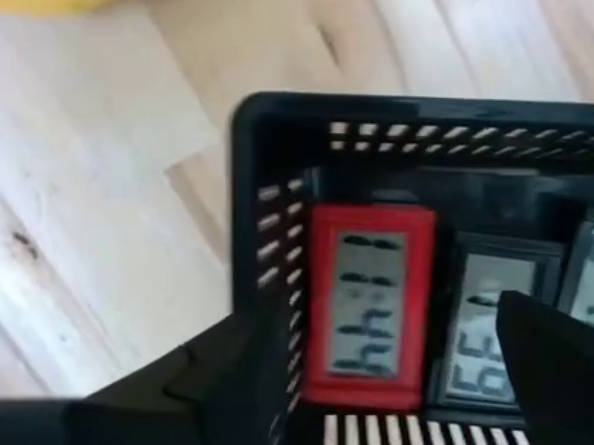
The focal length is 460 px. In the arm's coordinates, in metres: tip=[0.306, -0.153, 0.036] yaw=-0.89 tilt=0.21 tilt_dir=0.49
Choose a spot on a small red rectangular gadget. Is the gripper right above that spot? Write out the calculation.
Small red rectangular gadget: at (369, 306)
Going straight down, the gripper lands at: (382, 278)
Error right in the image ≈ -0.003 m
Error up in the image ≈ -0.009 m
Image right, in the arm's axes = (cos(yaw), sin(yaw)) = (cos(-0.89), sin(-0.89)) = (0.629, -0.777)
Image up, in the arm's axes = (-sin(yaw), cos(yaw)) = (0.777, 0.629)
Move = error right * image right + error up * image up = -0.003 * (0.629, -0.777) + (-0.009) * (0.777, 0.629) = (-0.009, -0.003) m
New position = tip + move = (0.306, -0.153) + (-0.009, -0.003) = (0.297, -0.156) m
Length of the move = sqrt((-0.009)^2 + (-0.003)^2) = 0.009 m
Lined up (within 0.02 m)? 0.009 < 0.02, so yes
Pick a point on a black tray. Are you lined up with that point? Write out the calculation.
Black tray: at (465, 115)
Going straight down, the gripper lands at: (382, 278)
Error right in the image ≈ 0.012 m
Error up in the image ≈ 0.043 m
Image right, in the arm's axes = (cos(yaw), sin(yaw)) = (cos(-0.89), sin(-0.89)) = (0.629, -0.777)
Image up, in the arm's axes = (-sin(yaw), cos(yaw)) = (0.777, 0.629)
Move = error right * image right + error up * image up = 0.012 * (0.629, -0.777) + 0.043 * (0.777, 0.629) = (0.041, 0.018) m
New position = tip + move = (0.306, -0.153) + (0.041, 0.018) = (0.347, -0.135) m
Length of the move = sqrt(0.041^2 + 0.018^2) = 0.045 m
Lined up (within 0.02 m)? 0.045 >= 0.02, so no
